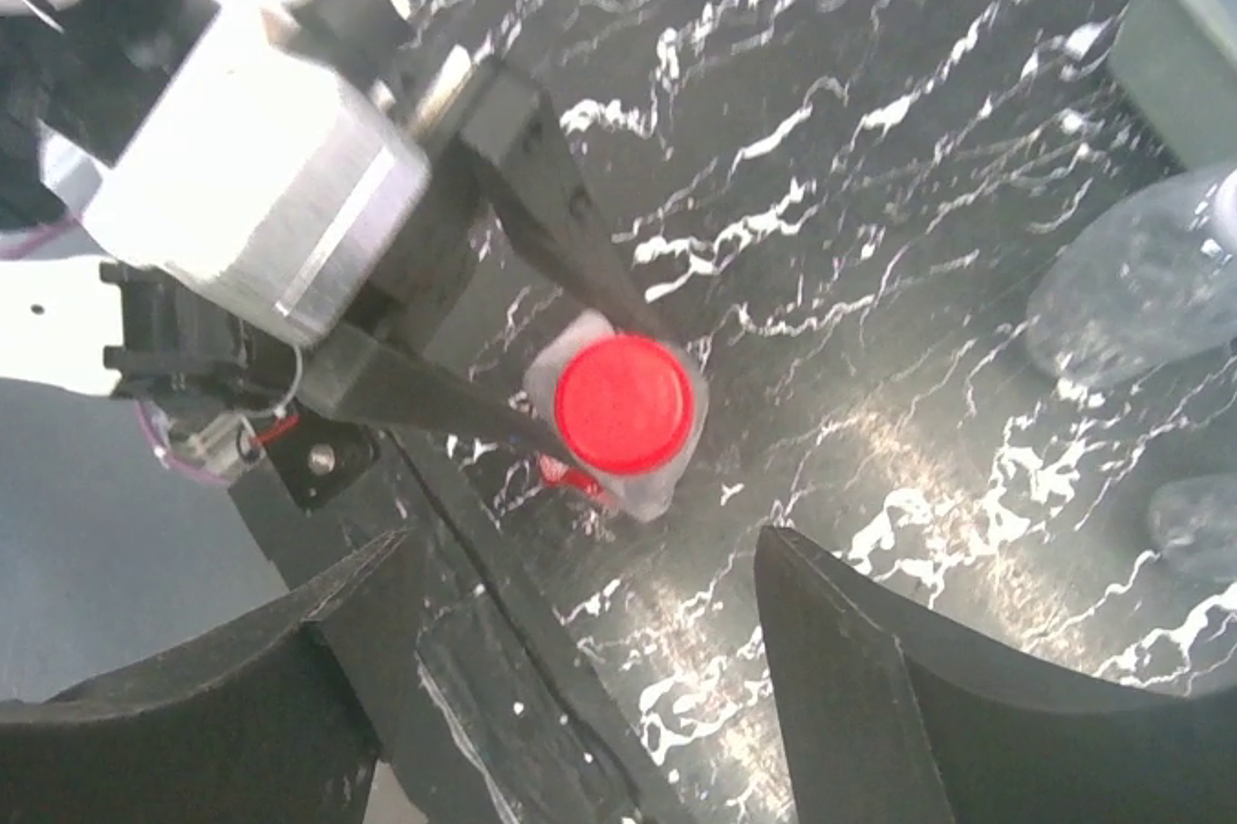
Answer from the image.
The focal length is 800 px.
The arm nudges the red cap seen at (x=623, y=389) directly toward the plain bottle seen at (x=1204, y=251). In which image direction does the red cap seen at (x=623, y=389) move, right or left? right
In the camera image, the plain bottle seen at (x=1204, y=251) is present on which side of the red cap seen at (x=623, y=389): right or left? right
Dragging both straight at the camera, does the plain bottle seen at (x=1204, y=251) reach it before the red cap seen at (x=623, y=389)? no
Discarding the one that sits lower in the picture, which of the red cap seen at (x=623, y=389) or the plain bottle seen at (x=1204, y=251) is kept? the plain bottle
